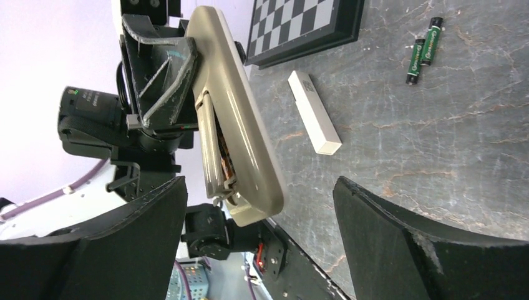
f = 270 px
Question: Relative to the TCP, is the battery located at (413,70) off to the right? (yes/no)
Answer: Yes.

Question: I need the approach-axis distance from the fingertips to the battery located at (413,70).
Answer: Close to 5.7 inches.

